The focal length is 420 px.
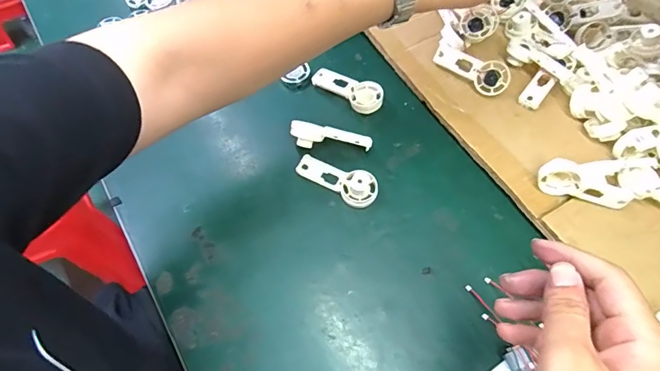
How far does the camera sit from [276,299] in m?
0.415

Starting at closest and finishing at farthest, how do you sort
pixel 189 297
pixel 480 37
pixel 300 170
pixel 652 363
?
pixel 652 363 → pixel 189 297 → pixel 300 170 → pixel 480 37

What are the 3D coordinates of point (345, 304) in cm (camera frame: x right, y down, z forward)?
(1.5, 11.7, 41.4)

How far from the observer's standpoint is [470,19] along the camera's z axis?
530mm

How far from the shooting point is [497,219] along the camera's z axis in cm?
45.2

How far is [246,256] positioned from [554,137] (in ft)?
1.240

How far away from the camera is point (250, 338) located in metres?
0.397

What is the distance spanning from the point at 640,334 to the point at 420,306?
8.49 inches

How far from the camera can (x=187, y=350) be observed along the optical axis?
1.292 feet

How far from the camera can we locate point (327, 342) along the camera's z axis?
39.8 cm

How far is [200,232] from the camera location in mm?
446

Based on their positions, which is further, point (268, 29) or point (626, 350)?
point (268, 29)

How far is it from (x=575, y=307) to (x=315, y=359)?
0.237 metres

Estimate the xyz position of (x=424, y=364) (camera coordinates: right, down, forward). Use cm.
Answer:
(8.8, 16.7, 39.1)

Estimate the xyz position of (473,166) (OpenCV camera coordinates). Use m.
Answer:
(0.164, -0.022, 0.480)

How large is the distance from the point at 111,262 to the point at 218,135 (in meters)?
0.517

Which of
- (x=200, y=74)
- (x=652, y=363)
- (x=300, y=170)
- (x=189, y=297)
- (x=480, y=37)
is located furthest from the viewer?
(x=480, y=37)

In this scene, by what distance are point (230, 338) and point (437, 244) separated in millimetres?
228

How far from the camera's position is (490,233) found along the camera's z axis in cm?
44.5

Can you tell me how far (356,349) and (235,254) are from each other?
154 mm

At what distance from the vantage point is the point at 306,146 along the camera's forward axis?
1.569 feet

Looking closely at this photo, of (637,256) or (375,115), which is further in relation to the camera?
(375,115)

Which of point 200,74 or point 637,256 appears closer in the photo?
point 200,74
